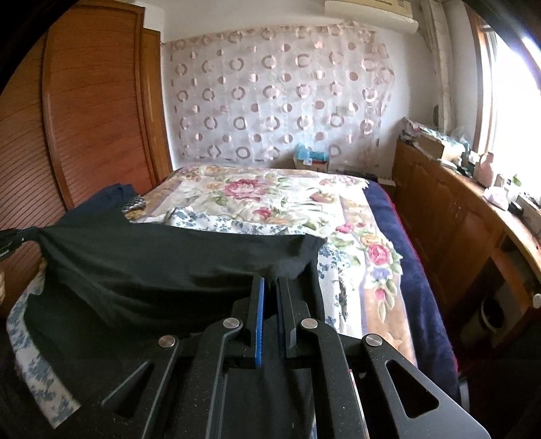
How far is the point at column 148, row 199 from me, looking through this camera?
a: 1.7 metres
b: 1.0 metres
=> b
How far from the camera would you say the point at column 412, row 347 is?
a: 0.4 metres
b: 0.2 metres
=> a
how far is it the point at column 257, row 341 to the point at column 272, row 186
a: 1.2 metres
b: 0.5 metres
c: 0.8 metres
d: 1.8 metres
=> a
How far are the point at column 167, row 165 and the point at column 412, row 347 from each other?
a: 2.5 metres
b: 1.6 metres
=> a
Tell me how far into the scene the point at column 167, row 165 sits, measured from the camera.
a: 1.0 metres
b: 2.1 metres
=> b
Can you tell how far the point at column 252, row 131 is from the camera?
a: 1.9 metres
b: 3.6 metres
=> a
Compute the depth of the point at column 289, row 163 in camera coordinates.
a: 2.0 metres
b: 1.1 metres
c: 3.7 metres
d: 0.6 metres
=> a
